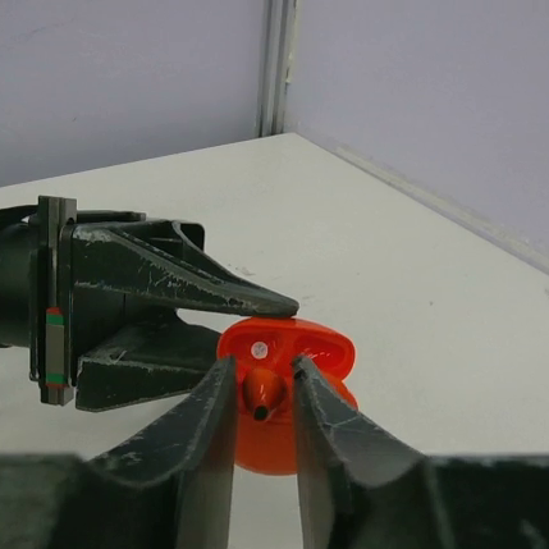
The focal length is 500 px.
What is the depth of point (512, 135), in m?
0.489
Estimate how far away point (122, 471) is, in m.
0.068
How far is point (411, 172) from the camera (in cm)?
60.5
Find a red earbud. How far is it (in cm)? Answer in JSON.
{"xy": [262, 385], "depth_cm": 16.1}
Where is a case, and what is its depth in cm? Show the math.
Pixel: (303, 343)
Endpoints: (285, 318), (292, 473)
Apparent span = √((292 − 285)² + (473 − 318)²) = 155 px
Physical span ≈ 5.1 cm
Depth = focal length × physical span / apparent span = 500 × 5.1 / 155 = 16.5 cm
